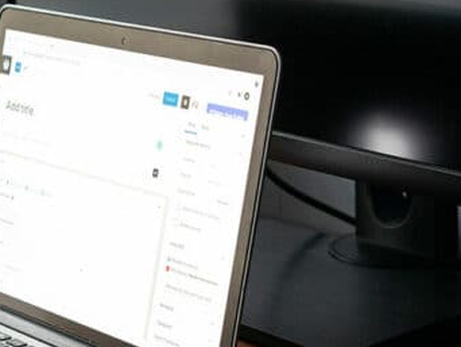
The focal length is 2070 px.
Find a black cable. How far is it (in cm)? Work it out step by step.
Pixel: (306, 197)
Edge pixels: (264, 173), (353, 224)
Span in pixels = √((353 - 264)² + (224 - 173)²) = 103 px
Physical span ≈ 8.2 cm
Depth = focal length · physical span / span in pixels = 2070 · 8.2 / 103 = 164.8 cm
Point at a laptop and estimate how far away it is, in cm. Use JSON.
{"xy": [81, 257], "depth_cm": 137.6}
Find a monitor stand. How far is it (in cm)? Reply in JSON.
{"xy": [372, 285], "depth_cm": 148.9}
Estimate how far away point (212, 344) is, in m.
1.281
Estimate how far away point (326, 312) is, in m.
1.444
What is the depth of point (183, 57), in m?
1.310
